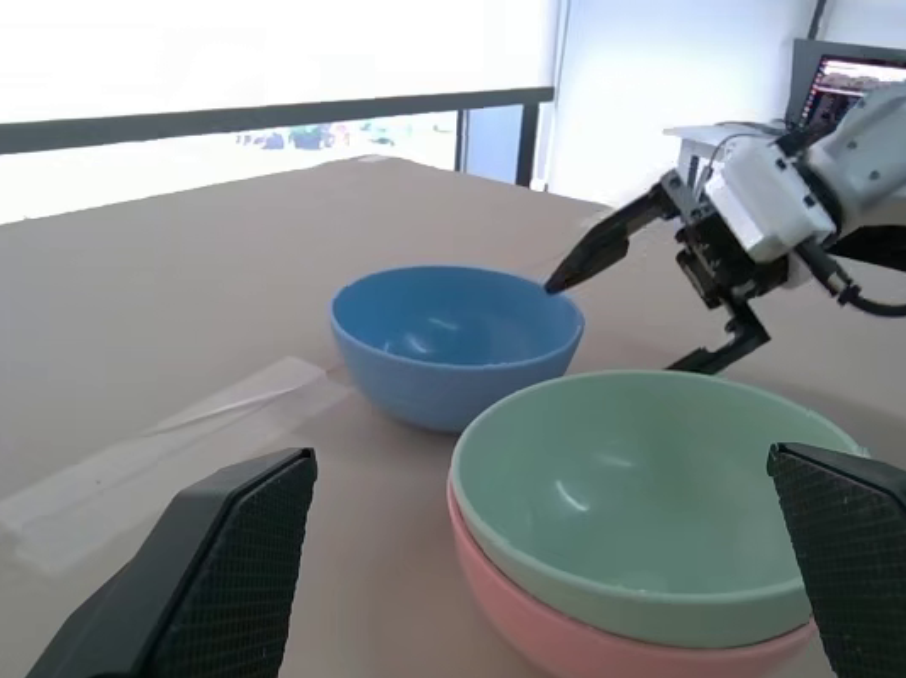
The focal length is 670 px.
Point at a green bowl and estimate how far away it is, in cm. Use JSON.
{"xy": [613, 490], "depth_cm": 29.1}
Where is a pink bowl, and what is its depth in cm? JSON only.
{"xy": [613, 668], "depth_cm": 18.9}
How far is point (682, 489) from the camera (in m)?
0.285
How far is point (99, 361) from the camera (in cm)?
41.0
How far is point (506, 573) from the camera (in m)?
0.198
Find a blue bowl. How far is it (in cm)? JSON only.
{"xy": [436, 339], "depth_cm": 42.0}
